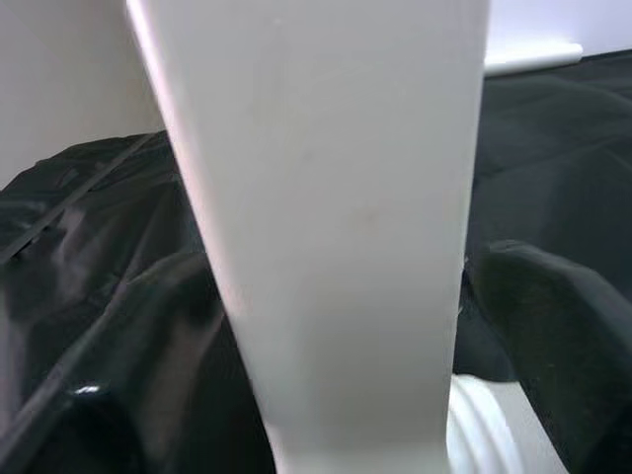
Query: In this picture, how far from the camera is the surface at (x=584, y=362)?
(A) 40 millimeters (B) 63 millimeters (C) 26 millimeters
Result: B
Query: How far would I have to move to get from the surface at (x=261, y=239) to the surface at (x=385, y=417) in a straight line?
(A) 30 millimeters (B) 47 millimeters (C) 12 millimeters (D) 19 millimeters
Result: B
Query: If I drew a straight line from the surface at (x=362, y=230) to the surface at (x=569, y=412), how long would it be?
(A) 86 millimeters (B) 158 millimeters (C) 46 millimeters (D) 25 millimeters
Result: C
